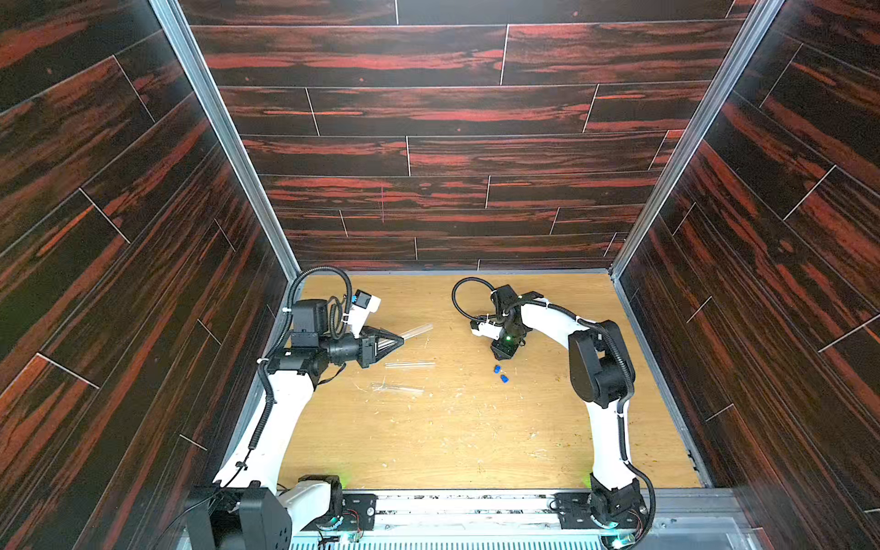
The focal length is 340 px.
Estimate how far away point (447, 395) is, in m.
0.93
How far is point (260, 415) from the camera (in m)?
0.47
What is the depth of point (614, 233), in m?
1.12
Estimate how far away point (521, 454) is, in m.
0.83
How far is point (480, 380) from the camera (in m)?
0.95
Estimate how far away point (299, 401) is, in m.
0.52
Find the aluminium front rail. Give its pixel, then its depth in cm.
(424, 519), 75.1 cm
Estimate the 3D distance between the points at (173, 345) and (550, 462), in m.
0.89
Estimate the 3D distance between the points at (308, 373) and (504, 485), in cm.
54.3
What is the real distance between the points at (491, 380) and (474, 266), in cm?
44.7
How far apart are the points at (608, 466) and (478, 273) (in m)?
0.77
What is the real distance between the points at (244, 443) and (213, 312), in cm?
51.5
